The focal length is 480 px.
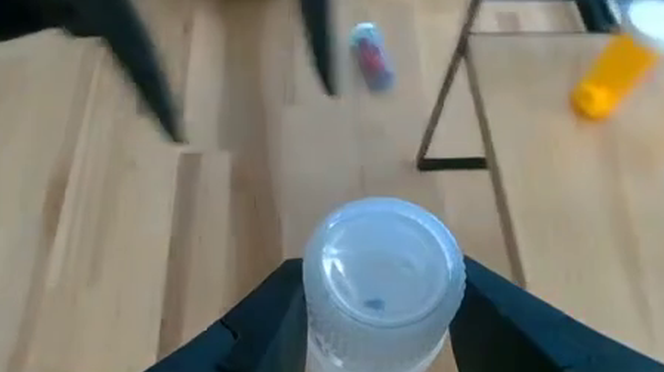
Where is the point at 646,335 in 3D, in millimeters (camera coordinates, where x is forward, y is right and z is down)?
(205, 138, 66)

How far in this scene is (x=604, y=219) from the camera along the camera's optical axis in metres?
0.232

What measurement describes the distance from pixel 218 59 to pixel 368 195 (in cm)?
20.0

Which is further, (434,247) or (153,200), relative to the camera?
(153,200)

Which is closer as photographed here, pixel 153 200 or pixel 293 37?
pixel 153 200

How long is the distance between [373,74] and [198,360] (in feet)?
1.356

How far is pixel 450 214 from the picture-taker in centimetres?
39.2

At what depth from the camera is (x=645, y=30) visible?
0.211m

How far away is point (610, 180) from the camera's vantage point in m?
0.243

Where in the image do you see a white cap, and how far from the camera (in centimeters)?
(373,298), 9.0 centimeters

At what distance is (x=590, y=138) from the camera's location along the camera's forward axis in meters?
0.255

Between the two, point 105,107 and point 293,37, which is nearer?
point 105,107

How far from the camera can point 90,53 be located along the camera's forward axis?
1.496 feet

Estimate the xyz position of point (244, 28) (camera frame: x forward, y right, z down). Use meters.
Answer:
(0.481, -0.087, -0.157)

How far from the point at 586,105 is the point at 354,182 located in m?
0.192

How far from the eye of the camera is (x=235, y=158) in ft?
1.340

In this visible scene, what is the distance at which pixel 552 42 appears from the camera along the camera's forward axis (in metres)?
0.287

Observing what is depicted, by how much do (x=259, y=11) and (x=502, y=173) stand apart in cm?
34.4
